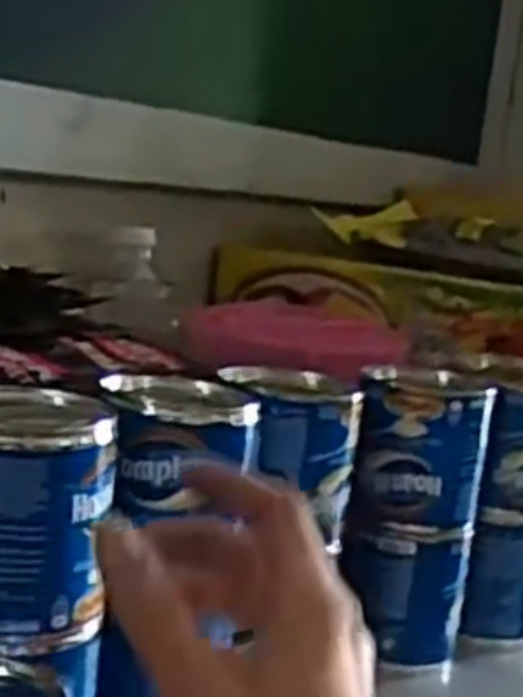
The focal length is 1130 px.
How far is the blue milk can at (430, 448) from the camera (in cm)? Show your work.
Edge pixels: (430, 368), (414, 528)
True size ≈ 8.8 cm
Size in pixels = √((430 - 414)² + (528 - 368)²) = 161 px
Distance = focal length × true size / size in pixels = 1130 × 8.8 / 161 = 61.8 cm
